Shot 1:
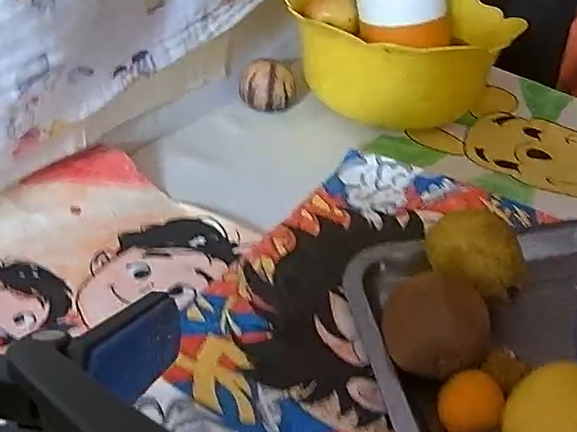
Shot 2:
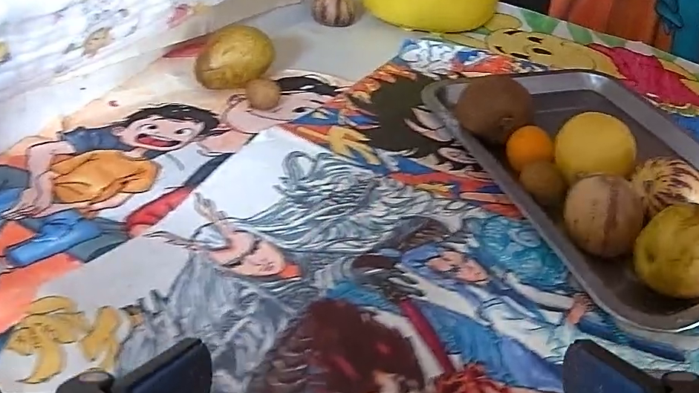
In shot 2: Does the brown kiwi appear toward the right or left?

right

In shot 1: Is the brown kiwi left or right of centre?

right

